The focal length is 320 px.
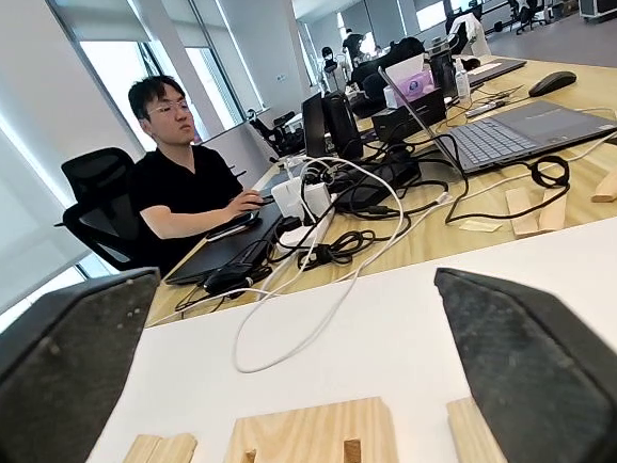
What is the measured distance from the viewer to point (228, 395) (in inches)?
13.79

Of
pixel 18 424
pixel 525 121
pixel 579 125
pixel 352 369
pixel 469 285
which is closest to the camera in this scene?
pixel 18 424

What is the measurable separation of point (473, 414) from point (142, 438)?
31.7cm

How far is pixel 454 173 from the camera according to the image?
0.664 meters

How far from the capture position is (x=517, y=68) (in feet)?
4.220

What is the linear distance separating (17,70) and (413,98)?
1558 mm

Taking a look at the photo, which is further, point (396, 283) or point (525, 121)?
point (525, 121)

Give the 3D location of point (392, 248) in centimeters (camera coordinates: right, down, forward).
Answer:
(13.0, 2.7, 50.9)

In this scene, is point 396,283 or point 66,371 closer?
point 66,371

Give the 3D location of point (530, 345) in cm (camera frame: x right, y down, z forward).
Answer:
(4.0, 2.1, 5.9)

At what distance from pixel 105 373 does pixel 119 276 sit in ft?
0.071

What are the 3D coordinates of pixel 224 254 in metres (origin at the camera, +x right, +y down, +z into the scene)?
(-0.189, 0.052, 0.718)

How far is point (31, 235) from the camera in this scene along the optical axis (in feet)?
4.834

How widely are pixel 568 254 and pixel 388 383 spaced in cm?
23.1

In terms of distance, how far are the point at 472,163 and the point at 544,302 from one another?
63.5 centimetres

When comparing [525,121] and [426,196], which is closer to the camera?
[426,196]

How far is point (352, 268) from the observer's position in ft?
1.644

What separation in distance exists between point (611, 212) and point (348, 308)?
12.49 inches

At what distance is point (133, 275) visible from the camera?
0.260 ft

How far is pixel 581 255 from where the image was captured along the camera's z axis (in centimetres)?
33.3

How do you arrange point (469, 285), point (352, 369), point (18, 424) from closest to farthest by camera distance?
point (18, 424), point (469, 285), point (352, 369)

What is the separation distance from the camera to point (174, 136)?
1075 millimetres

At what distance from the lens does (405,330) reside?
0.334 meters
